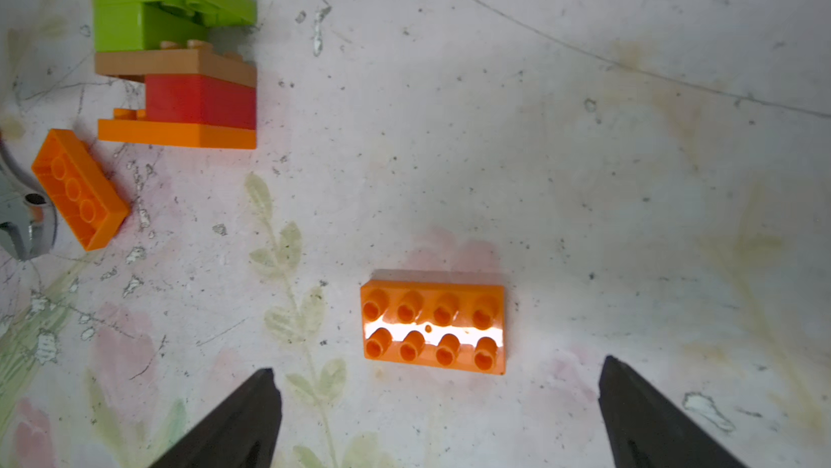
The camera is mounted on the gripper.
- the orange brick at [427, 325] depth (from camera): 0.14 m
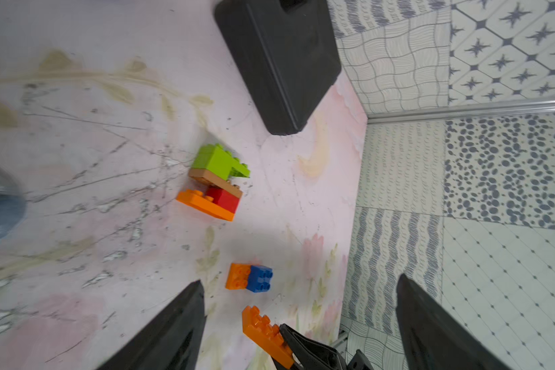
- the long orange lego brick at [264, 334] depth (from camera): 0.23 m
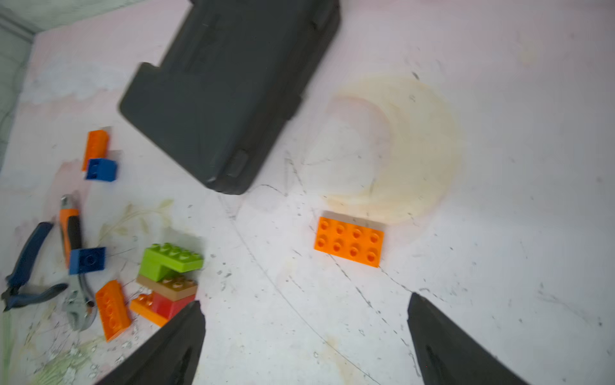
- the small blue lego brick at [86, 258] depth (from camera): 0.30 m
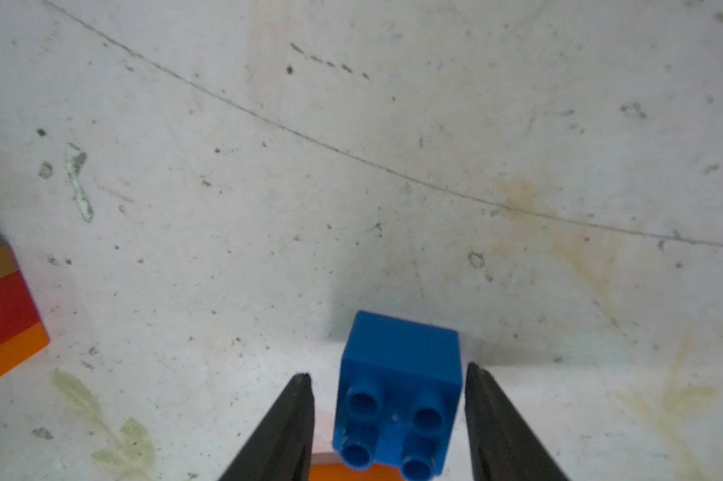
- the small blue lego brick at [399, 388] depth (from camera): 0.09 m
